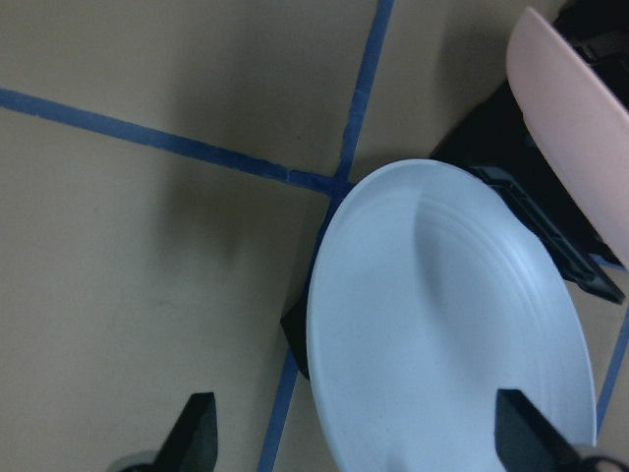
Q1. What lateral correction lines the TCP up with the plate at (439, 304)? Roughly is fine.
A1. It's 2 in right.

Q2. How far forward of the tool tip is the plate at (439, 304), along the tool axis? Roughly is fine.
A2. 4 in or so.

